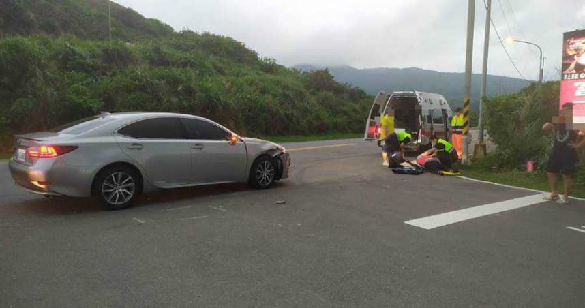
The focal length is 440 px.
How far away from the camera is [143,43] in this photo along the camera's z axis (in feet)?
113

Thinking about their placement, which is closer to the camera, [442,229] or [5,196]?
[442,229]

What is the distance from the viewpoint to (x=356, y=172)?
1154 cm

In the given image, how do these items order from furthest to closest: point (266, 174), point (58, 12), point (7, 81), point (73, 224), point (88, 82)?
point (58, 12), point (88, 82), point (7, 81), point (266, 174), point (73, 224)

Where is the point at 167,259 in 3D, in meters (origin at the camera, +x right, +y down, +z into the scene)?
(-1.27, 1.08, 4.48)

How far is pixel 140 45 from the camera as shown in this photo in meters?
31.8

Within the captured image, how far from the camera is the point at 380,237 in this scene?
17.9ft

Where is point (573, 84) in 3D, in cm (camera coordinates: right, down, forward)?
(701, -174, 1097)

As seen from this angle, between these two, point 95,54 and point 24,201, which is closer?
point 24,201

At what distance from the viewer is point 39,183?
19.7ft

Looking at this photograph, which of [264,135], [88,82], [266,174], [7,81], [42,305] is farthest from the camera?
[264,135]

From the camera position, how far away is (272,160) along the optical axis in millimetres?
8648

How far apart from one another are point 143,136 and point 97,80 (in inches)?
673

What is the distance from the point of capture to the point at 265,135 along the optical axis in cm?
2930

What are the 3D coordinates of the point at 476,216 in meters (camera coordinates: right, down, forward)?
(2.82, 0.96, 6.77)

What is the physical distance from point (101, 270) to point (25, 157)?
3126 mm

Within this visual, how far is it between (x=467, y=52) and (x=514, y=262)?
9593 mm

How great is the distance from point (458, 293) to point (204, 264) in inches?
94.5

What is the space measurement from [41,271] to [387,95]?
43.5ft

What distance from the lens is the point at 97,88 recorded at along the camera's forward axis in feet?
65.8

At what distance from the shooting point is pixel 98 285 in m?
3.81

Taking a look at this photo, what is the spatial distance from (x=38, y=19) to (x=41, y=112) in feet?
72.6

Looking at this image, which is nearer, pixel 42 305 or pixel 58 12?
pixel 42 305
